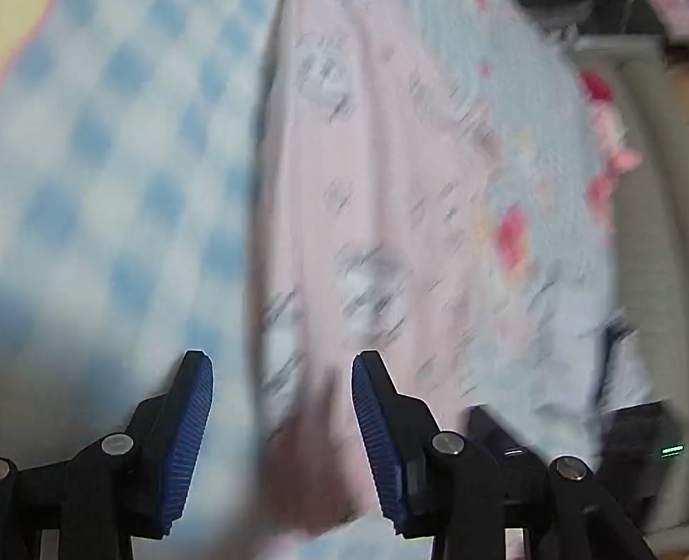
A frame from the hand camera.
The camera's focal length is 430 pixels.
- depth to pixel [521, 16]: 0.980 m
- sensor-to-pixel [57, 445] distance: 0.078 m
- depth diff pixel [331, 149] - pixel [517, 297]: -0.265 m
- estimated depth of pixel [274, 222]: 0.144 m
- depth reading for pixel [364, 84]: 0.214 m
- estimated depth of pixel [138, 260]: 0.105 m
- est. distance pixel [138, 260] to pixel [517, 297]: 0.418 m
